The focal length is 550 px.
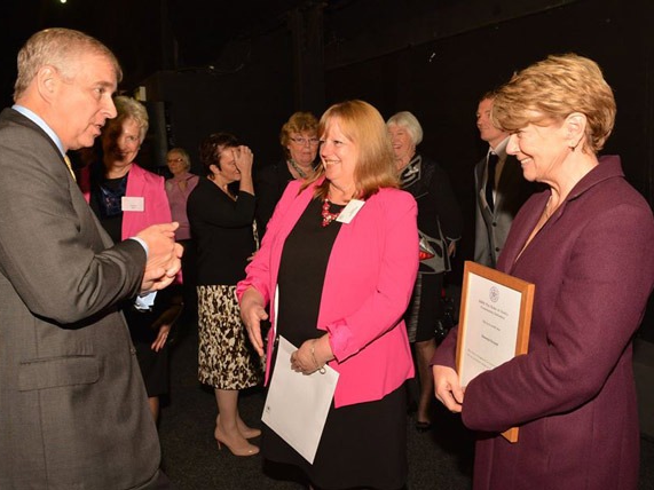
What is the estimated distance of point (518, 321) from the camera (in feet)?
4.03

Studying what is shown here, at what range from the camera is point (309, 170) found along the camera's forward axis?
3.77m

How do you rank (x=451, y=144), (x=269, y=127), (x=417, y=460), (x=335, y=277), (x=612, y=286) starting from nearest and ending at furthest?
(x=612, y=286), (x=335, y=277), (x=417, y=460), (x=451, y=144), (x=269, y=127)

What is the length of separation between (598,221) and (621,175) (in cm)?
18

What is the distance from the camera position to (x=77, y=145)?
1.42 meters

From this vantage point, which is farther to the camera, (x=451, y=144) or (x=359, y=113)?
(x=451, y=144)

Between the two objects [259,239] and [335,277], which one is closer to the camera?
[335,277]

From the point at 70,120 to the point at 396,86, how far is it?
432cm

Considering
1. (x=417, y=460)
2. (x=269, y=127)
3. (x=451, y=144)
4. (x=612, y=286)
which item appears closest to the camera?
(x=612, y=286)

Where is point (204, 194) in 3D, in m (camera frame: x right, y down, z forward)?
(-0.67, -0.28, 3.01)

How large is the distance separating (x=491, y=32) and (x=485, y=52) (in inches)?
5.7

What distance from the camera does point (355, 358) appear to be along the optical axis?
1.93m

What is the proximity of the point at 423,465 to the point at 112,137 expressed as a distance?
2.29 m

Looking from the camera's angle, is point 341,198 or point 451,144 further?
point 451,144

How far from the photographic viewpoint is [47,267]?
116 centimetres

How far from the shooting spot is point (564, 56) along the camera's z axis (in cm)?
130

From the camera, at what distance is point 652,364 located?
3.19 meters

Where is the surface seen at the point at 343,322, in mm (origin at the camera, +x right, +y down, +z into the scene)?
(53, 258, 1848)

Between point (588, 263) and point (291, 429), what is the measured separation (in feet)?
3.98

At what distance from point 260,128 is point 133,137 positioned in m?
4.96

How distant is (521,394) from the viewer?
1214 millimetres

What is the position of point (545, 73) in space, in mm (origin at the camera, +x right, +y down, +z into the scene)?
(495, -388, 1270)

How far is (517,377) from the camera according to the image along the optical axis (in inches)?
48.0
